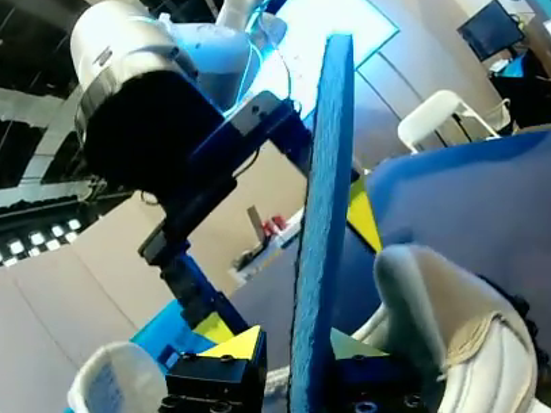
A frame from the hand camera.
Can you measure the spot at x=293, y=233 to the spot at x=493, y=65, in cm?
Roughly 219.7 cm
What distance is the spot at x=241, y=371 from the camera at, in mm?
Roughly 78 mm
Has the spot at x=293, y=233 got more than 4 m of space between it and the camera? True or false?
False
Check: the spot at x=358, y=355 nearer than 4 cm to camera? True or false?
False
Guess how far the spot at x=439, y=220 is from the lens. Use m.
Roughly 0.325 m
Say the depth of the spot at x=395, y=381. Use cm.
Roughly 6.4 cm
